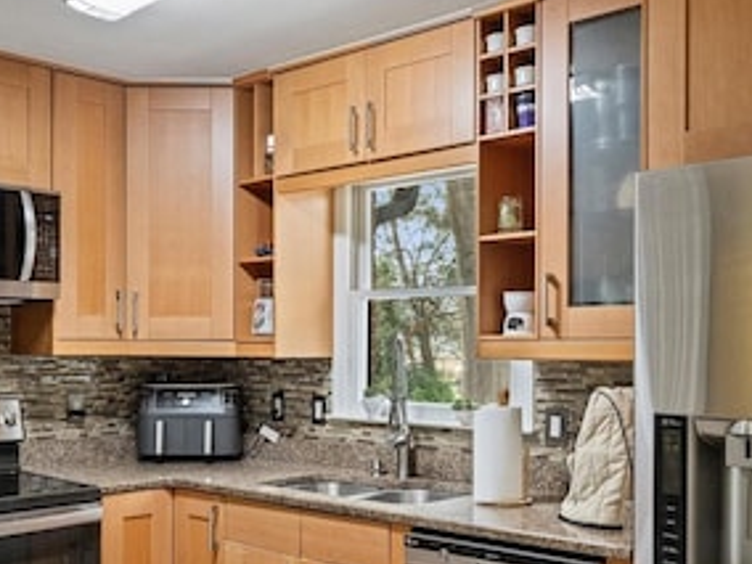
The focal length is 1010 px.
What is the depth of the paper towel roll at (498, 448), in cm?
281.4
